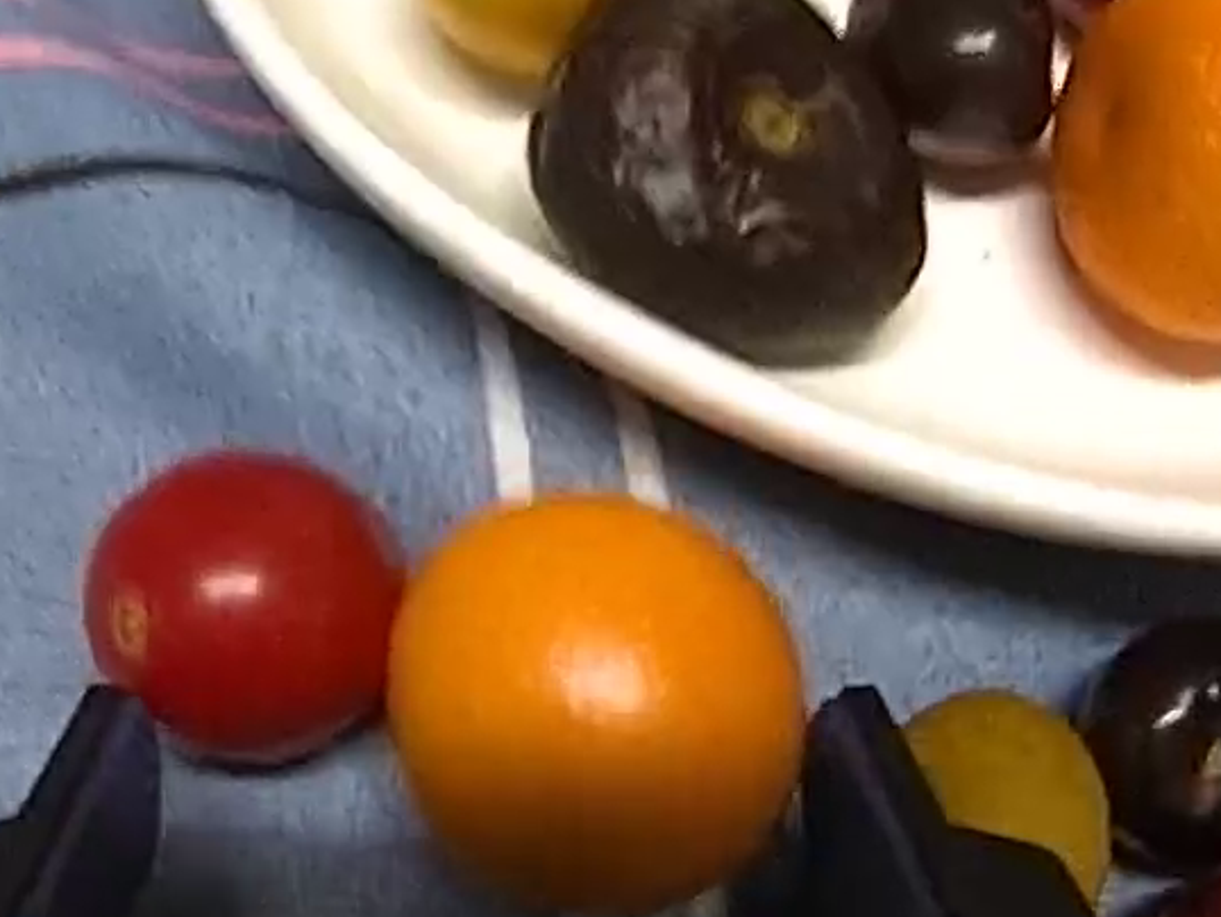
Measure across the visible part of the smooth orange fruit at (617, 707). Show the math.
Physical span: about 3.4 cm
Edges: (386, 707), (802, 707)
Apparent span = 802 - 386 = 416 px
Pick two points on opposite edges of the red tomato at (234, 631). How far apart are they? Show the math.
Physical span: about 2.9 cm
Edges: (215, 760), (261, 454)
Apparent span = sqrt((261 - 215)^2 + (760 - 454)^2) = 309 px
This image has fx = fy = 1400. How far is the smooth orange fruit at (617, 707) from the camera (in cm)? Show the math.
Distance = focal length * physical span / apparent span = 1400 * 3.4 / 416 = 11.4 cm
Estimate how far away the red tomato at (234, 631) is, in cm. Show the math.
Distance = focal length * physical span / apparent span = 1400 * 2.9 / 309 = 13.1 cm
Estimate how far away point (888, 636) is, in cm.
13.9
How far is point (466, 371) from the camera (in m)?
0.150
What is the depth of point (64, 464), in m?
0.152
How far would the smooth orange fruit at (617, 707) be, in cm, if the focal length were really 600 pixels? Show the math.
Distance = focal length * physical span / apparent span = 600 * 3.4 / 416 = 4.9 cm
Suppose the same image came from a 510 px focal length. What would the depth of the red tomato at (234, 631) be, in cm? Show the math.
Distance = focal length * physical span / apparent span = 510 * 2.9 / 309 = 4.8 cm
